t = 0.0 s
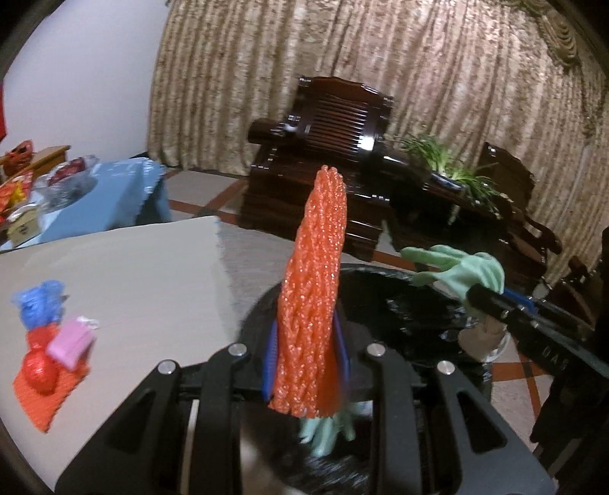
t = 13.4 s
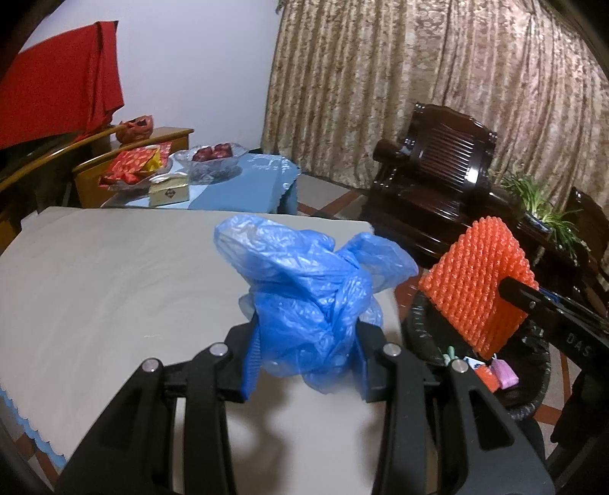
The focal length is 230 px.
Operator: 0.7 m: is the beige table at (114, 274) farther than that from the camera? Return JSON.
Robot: {"answer": false}
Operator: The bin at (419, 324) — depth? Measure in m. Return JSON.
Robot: {"answer_m": 0.31}
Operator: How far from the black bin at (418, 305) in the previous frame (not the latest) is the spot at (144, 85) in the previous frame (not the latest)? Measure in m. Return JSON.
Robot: {"answer_m": 2.72}
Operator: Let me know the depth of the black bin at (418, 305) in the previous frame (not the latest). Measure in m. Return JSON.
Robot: {"answer_m": 0.36}
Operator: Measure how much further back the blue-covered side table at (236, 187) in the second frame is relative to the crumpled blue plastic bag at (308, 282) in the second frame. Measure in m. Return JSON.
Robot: {"answer_m": 0.59}
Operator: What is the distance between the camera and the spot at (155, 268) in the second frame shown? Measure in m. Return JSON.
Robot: {"answer_m": 0.37}
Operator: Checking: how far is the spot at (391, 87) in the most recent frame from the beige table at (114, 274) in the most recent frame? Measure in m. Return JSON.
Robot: {"answer_m": 2.24}
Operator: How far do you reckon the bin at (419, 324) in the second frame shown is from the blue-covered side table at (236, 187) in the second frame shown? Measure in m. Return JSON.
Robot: {"answer_m": 0.63}
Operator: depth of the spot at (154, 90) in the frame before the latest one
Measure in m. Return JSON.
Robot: {"answer_m": 1.58}
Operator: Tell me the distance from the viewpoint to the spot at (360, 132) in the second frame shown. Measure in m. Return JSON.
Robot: {"answer_m": 1.95}
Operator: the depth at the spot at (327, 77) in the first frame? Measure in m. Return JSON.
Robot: {"answer_m": 1.41}
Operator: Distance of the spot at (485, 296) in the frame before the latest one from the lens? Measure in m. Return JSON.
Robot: {"answer_m": 0.13}
